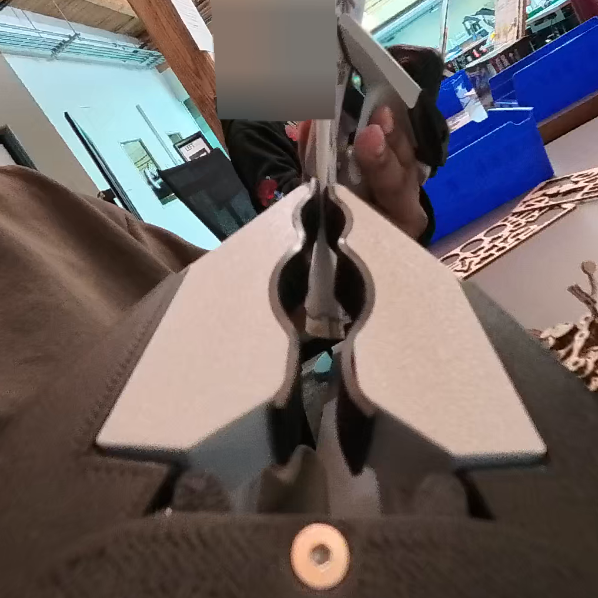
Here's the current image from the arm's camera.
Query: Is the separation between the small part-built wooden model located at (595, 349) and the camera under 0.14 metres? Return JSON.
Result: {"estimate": false}
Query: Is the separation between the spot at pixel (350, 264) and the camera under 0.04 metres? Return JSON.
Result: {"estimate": false}
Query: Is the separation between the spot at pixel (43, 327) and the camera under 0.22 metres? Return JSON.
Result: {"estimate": false}
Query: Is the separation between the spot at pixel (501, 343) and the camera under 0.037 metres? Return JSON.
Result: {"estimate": false}
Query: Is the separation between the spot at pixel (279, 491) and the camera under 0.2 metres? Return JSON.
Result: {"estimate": false}
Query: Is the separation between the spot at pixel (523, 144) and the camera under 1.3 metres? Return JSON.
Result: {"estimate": true}
